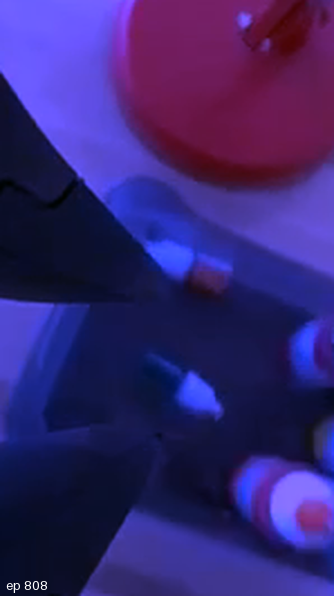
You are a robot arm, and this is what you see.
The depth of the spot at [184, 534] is 38.2 cm.
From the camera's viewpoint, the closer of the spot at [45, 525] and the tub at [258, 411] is the spot at [45, 525].
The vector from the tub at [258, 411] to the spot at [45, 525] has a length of 33.2 cm.
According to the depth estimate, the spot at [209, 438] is 39.1 cm from the camera.
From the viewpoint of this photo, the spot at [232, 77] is 39.6 cm away.
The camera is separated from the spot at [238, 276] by 40.7 cm.
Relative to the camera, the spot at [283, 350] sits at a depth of 39.7 cm.
